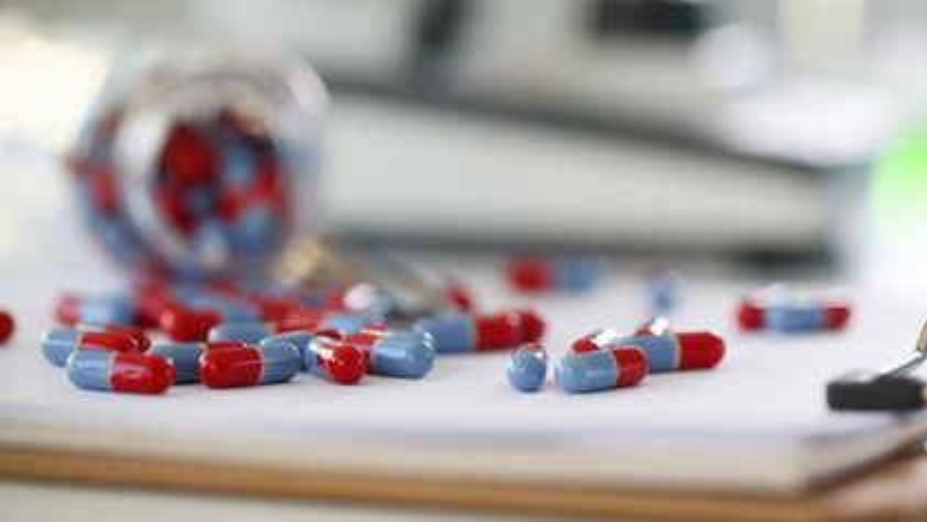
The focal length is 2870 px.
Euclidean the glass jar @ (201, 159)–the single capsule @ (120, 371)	19.5 centimeters.
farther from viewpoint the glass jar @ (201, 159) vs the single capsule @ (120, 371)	The glass jar.
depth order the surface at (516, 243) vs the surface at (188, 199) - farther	The surface at (516, 243).
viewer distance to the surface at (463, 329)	56.4 centimeters.
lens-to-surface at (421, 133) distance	94.2 centimeters.
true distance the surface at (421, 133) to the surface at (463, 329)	38.1 centimeters.
